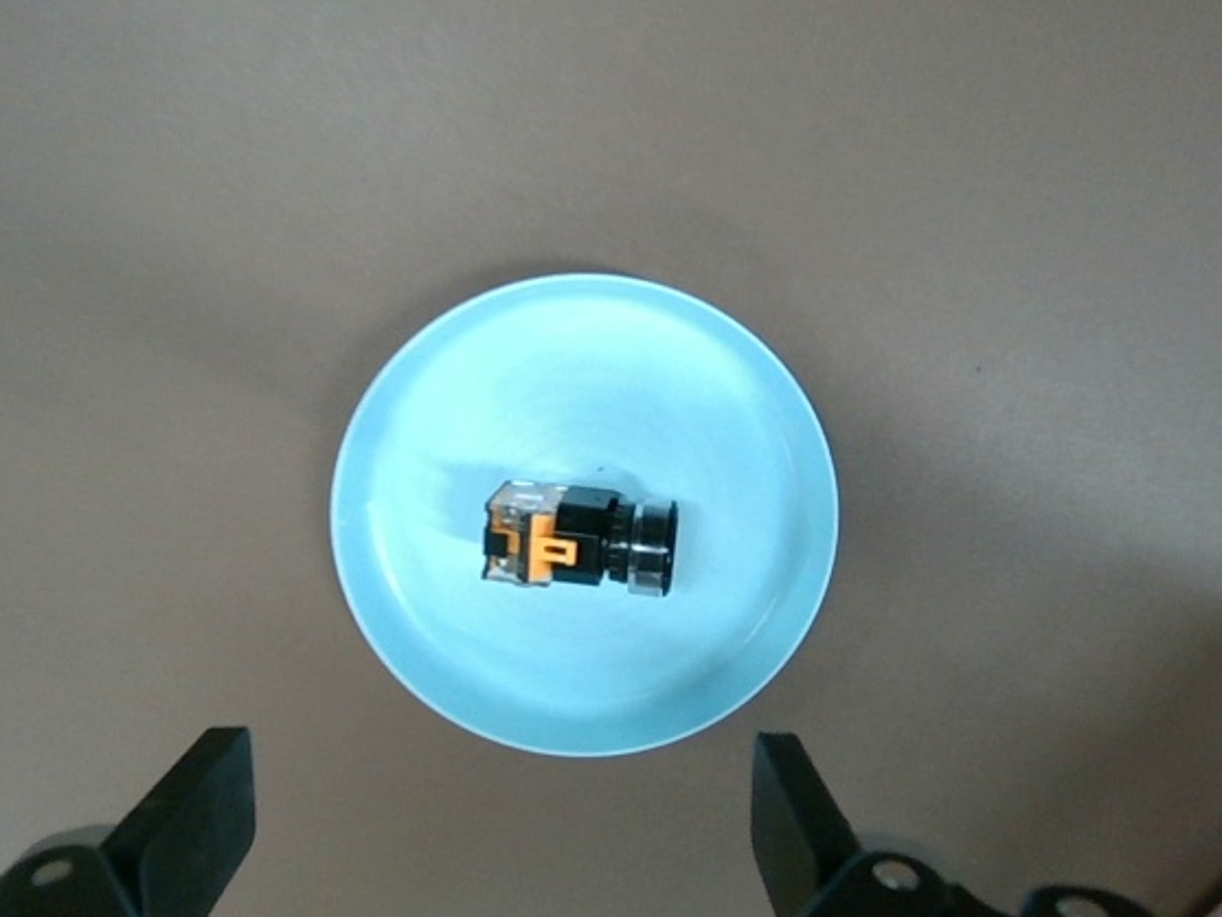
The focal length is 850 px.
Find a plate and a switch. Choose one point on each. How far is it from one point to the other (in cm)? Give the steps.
Plate: pixel (571, 382), depth ≈ 31.5 cm
Switch: pixel (575, 545), depth ≈ 29.3 cm
Offset across the image ≈ 5.8 cm
Depth offset = 31.5 − 29.3 = 2.2 cm
Total distance = √(offset across the image² + depth offset²) = √(5.8² + 2.2²) = 6.2 cm
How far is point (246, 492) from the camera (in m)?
0.333
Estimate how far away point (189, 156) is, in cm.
30.3
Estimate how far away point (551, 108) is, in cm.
29.7
